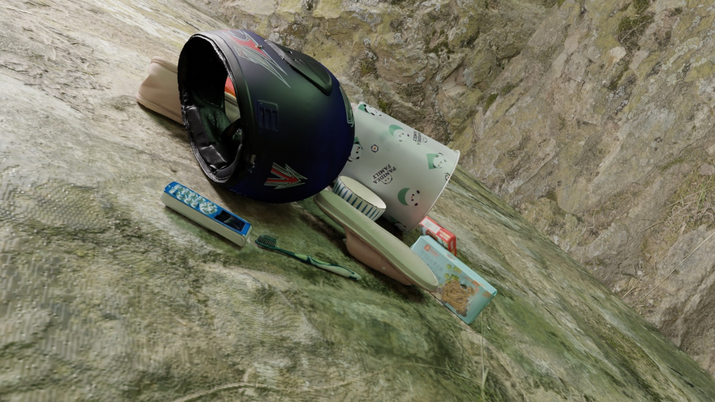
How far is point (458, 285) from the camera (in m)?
0.944
